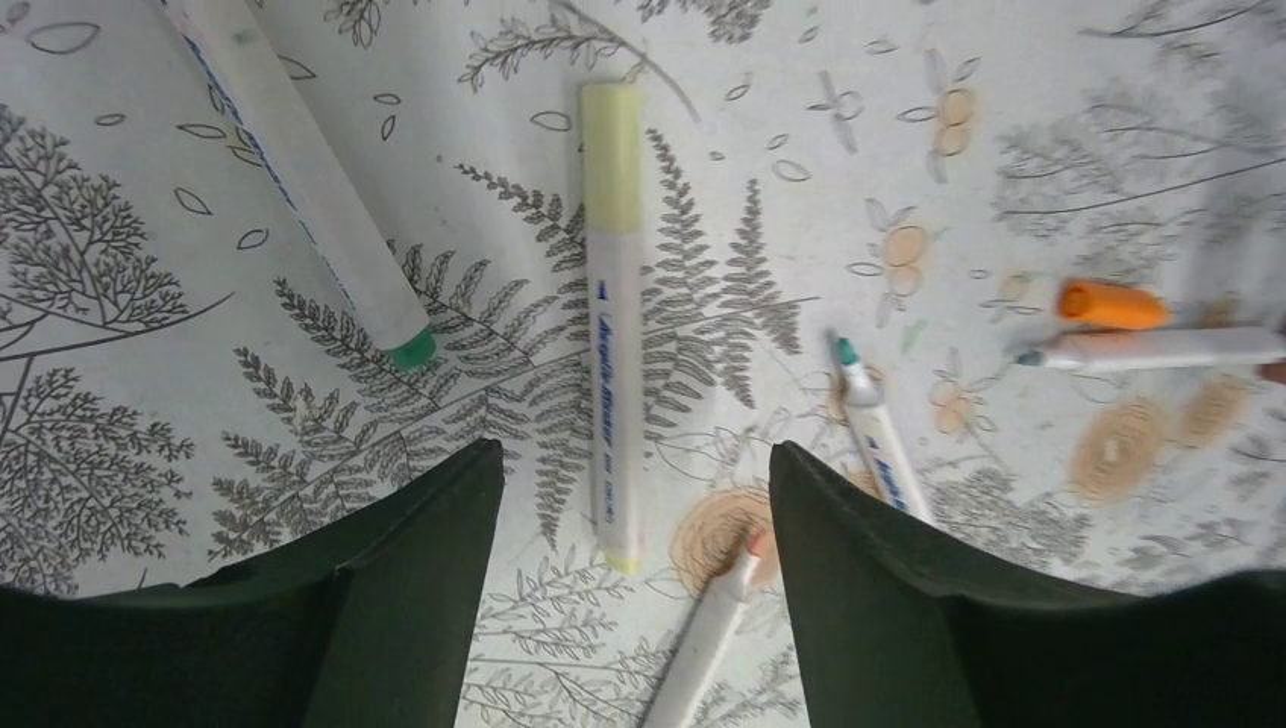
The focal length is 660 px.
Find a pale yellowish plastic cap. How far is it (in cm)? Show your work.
Position in the image: (608, 99)
Edge pixels: (611, 84), (611, 231)
Size in the image = 231 − 84 = 147 px
Real size ≈ 3.1 cm
Depth = focal length × real size ÷ size in the image = 660 × 3.1 ÷ 147 = 13.9 cm
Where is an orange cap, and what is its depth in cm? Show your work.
Position in the image: (1100, 304)
Edge pixels: (1060, 297), (1166, 315)
Size in the image = √((1166 − 1060)² + (315 − 297)²) = 108 px
Real size ≈ 3.4 cm
Depth = focal length × real size ÷ size in the image = 660 × 3.4 ÷ 108 = 20.8 cm
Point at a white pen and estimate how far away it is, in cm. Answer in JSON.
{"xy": [1163, 348], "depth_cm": 20.6}
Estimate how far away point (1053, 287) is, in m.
0.196
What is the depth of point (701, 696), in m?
0.216
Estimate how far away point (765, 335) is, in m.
0.175
